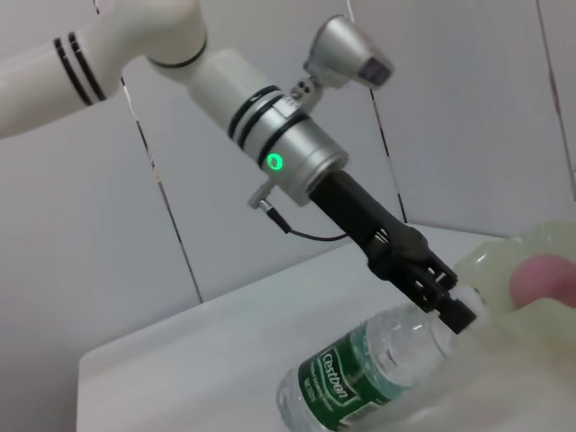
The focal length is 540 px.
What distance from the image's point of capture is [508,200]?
0.750m

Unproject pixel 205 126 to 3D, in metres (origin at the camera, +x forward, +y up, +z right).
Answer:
(0.895, 0.149, -0.145)

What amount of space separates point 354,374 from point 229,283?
0.564 metres

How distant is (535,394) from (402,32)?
59.0 centimetres

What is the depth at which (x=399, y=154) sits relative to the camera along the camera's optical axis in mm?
965

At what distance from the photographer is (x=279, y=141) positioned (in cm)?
41.3

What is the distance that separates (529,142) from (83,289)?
67.8cm

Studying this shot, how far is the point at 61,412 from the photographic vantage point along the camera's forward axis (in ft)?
2.848

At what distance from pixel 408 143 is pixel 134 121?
0.450 m

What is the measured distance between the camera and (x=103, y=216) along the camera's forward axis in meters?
0.858

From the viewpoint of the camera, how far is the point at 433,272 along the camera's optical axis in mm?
390

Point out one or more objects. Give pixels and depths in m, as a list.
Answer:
- bottle (369, 382): 0.391 m

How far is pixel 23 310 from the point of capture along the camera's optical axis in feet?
2.734

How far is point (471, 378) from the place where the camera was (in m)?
0.461

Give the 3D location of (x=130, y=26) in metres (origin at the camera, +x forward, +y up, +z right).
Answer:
(0.411, 0.143, -0.122)

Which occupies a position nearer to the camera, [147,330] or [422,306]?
[422,306]

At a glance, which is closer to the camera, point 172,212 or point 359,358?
point 359,358
